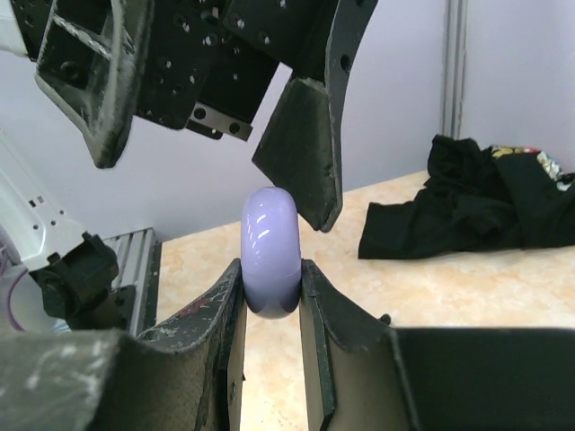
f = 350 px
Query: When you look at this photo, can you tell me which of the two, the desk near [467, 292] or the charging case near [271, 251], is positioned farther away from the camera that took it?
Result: the desk
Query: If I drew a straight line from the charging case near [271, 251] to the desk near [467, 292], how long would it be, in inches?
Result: 17.2 in
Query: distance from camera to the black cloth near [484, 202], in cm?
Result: 51.5 cm
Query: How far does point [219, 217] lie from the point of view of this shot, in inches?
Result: 31.9 in
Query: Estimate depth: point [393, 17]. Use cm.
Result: 70.9 cm
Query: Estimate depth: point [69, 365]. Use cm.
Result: 3.1 cm
